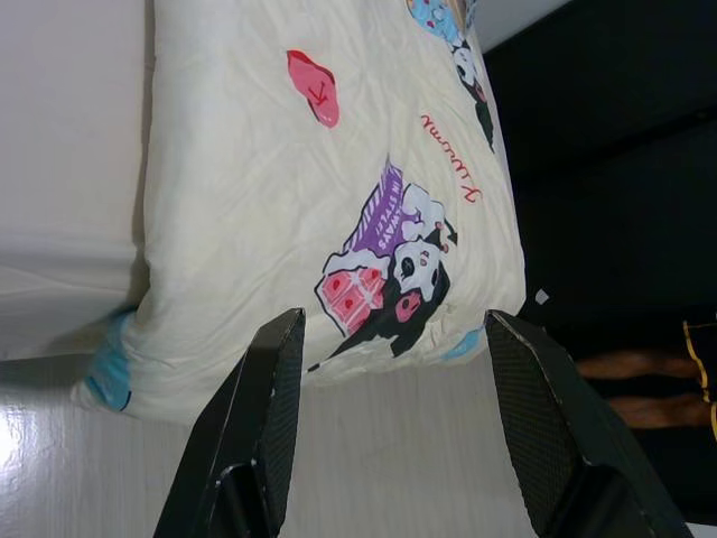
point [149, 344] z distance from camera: 29 cm
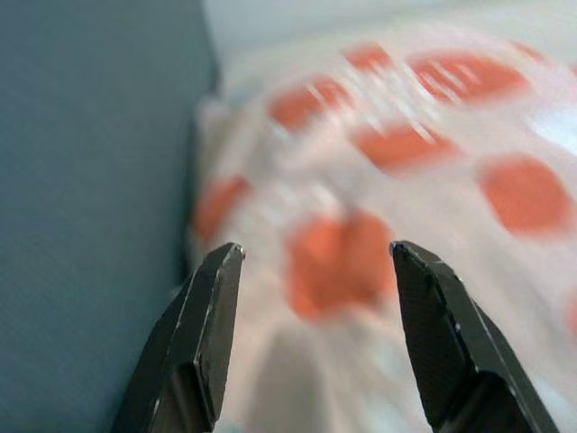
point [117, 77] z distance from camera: 22 cm
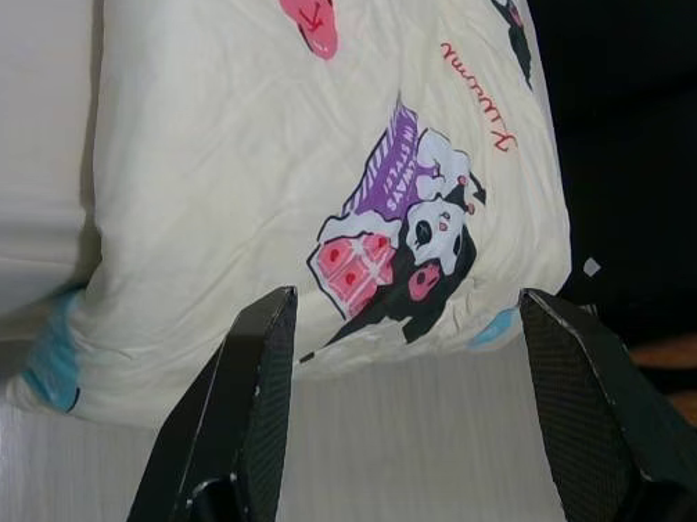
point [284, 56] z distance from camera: 36 cm
